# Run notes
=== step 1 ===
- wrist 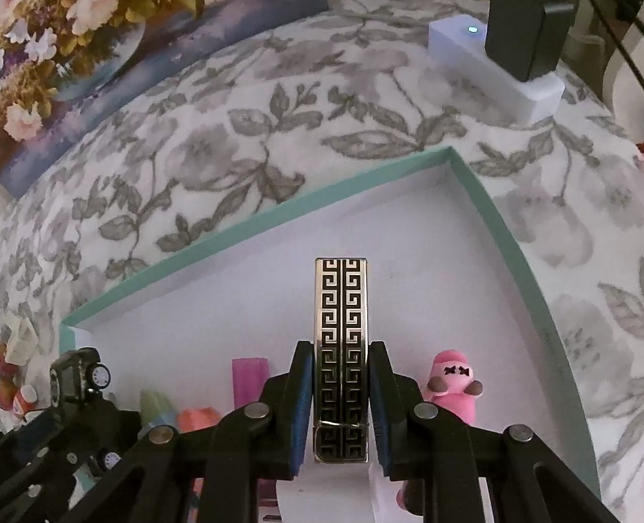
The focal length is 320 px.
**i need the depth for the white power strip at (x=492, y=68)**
roughly 16.5 cm

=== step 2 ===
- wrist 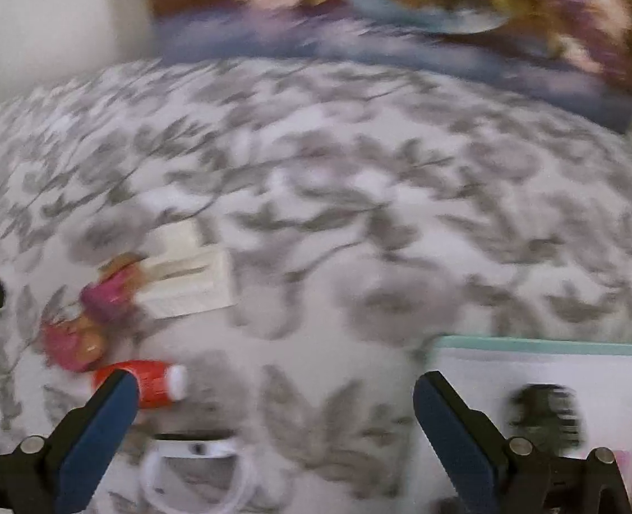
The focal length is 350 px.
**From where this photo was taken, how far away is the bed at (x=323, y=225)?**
roughly 22.0 cm

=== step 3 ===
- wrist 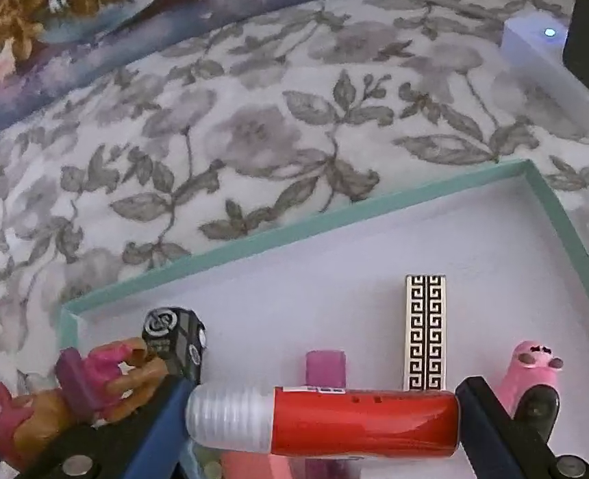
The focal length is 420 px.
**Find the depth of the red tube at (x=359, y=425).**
roughly 9.9 cm

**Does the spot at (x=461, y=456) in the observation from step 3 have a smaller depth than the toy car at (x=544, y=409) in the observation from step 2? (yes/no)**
no

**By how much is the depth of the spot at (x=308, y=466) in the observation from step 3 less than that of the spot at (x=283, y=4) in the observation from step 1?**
8.8 cm

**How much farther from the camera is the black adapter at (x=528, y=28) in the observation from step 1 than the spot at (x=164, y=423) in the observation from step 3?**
2.6 cm

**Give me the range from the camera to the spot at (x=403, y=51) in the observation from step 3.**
roughly 30.8 cm

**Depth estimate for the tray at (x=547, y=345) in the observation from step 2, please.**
roughly 14.8 cm

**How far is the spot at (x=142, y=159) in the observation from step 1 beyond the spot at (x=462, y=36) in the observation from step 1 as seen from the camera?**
roughly 7.4 cm

